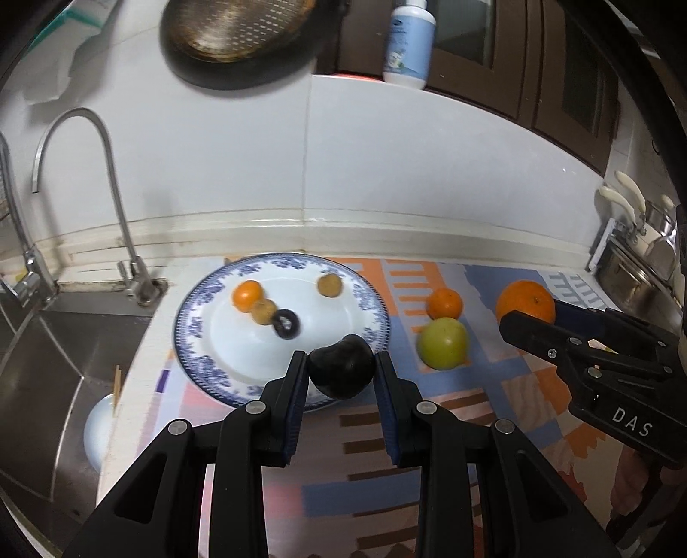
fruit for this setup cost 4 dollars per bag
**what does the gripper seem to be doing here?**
It seems to be moving a dark round fruit to or from the plate.

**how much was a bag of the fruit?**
4 dollars

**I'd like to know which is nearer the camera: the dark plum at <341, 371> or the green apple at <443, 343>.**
The dark plum is nearer the lens.

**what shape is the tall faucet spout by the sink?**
curved, like a hook

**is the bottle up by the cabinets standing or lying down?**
standing upright

